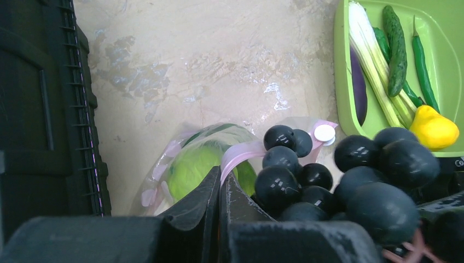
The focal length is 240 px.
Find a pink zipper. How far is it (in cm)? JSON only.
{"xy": [246, 152], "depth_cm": 14.6}
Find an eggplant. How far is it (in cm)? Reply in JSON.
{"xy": [358, 90], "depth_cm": 43.1}
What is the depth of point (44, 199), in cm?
22.4
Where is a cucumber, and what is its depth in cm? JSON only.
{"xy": [396, 49], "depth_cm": 45.9}
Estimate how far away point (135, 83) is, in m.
0.426
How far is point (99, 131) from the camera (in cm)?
40.2
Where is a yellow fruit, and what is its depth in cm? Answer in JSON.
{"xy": [432, 127], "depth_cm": 40.0}
